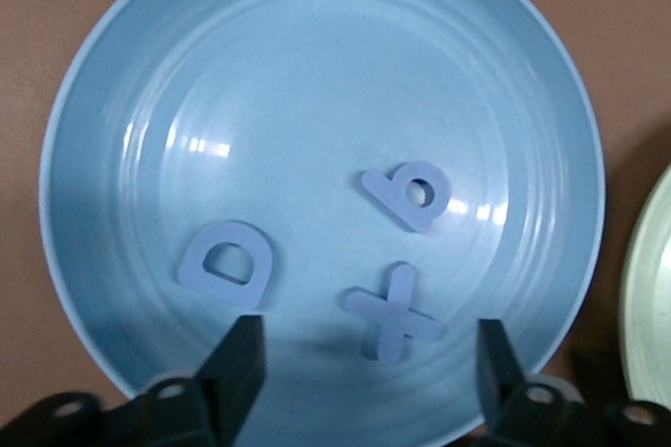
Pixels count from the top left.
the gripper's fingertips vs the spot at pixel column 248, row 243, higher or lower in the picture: lower
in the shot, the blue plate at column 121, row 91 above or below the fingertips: above
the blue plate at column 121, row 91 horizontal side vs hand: left
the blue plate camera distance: 18 cm
